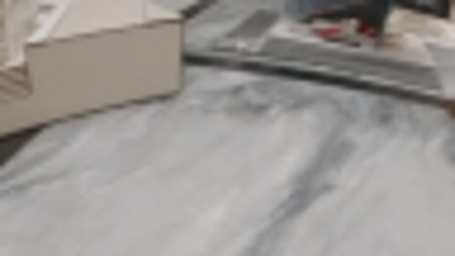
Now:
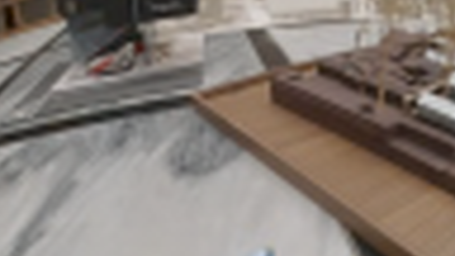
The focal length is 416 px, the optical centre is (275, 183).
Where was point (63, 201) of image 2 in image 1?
[344, 159]
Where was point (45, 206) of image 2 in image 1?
[319, 156]
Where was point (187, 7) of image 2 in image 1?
[440, 10]
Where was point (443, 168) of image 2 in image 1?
out of view
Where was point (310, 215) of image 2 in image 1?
out of view
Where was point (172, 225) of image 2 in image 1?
out of view
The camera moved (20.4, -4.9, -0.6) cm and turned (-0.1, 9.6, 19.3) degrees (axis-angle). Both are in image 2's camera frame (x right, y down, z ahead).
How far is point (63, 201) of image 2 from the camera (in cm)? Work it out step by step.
In image 1: (344, 159)
Lens distortion: too large to triangulate
Depth ≈ 38.1 cm
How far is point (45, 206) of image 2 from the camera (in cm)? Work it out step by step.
In image 1: (319, 156)
Lens distortion: too large to triangulate
Depth ≈ 37.8 cm
